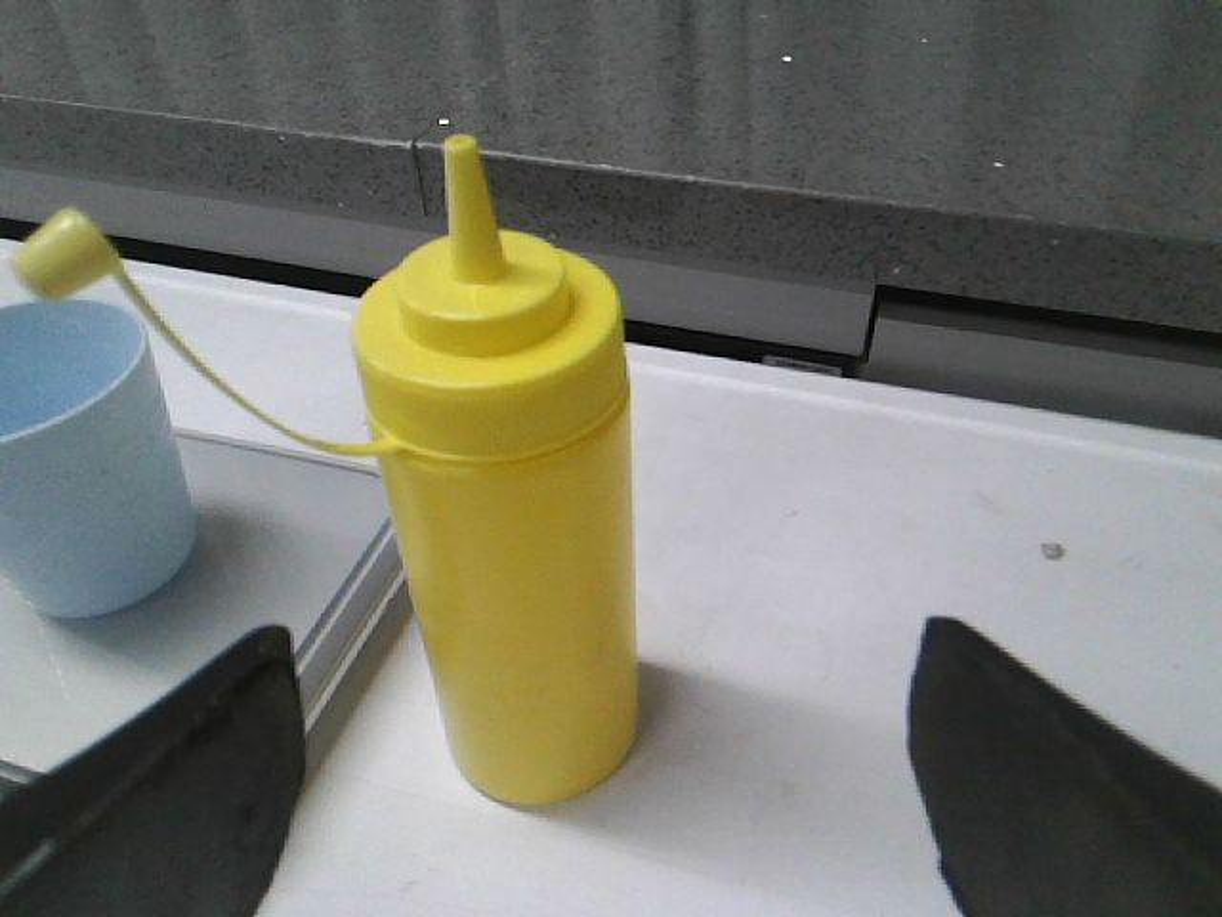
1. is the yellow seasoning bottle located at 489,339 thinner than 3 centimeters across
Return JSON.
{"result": false}
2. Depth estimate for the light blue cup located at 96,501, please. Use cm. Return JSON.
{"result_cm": 27.4}
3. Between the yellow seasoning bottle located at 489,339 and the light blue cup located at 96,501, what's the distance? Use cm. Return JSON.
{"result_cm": 15.3}
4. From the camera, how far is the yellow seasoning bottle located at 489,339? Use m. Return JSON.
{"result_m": 0.192}
